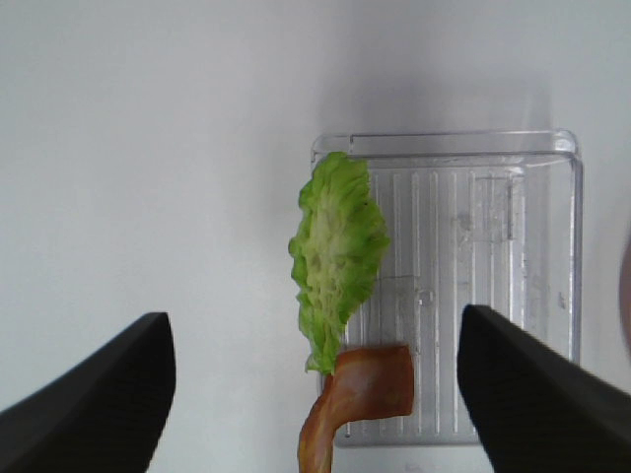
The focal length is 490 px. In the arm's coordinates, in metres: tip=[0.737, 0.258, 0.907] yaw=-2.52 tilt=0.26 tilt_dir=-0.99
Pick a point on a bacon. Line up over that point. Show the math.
Bacon: pixel (371, 384)
Going straight down, the gripper lands at: (307, 267)
Offset right in the picture ≈ 0.041 m
Offset up in the picture ≈ -0.089 m
Picture right, in the arm's axes = (cos(yaw), sin(yaw)) = (cos(-2.52), sin(-2.52)) = (-0.813, -0.582)
Picture up, in the arm's axes = (-sin(yaw), cos(yaw)) = (0.582, -0.813)
Move = offset right · picture right + offset up · picture up = 0.041 · (-0.813, -0.582) + (-0.089) · (0.582, -0.813) = (-0.085, 0.048) m
Goal = tip + move = (0.737, 0.258) + (-0.085, 0.048) = (0.652, 0.306) m
Length of the move = √((-0.085)² + 0.048²) = 0.098 m
Lined up to begin with (within 0.02 m)? 0.098 ≥ 0.02, so no
